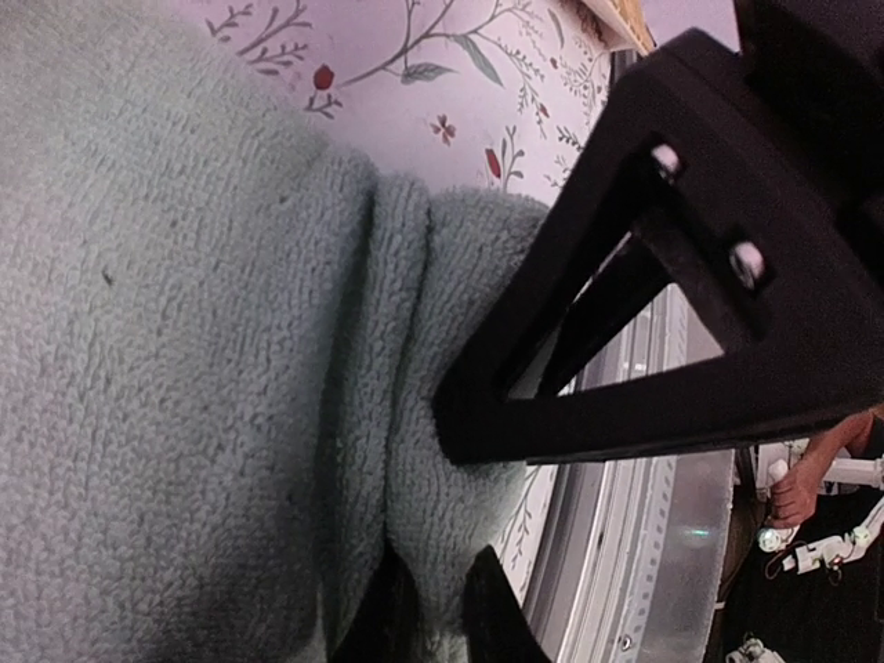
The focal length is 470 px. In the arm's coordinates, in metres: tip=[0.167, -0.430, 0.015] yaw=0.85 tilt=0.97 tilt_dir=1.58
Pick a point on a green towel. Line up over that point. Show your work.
Green towel: at (238, 310)
Going straight down, the gripper lands at: (439, 563)
Offset right in the picture ~ -0.044 m
Offset up in the picture ~ 0.050 m
Picture right, in the arm's axes = (cos(yaw), sin(yaw)) = (cos(0.85), sin(0.85)) = (0.660, 0.751)
Picture up, in the arm's axes = (-sin(yaw), cos(yaw)) = (-0.751, 0.660)
Move = offset right * picture right + offset up * picture up = -0.044 * (0.660, 0.751) + 0.050 * (-0.751, 0.660) = (-0.067, 0.000) m
New position = tip + move = (0.167, -0.430) + (-0.067, 0.000) = (0.100, -0.430) m
Distance to move = sqrt((-0.067)**2 + 0.000**2) = 0.067 m
Lined up before the move (within 0.02 m)? 0.067 >= 0.02, so no
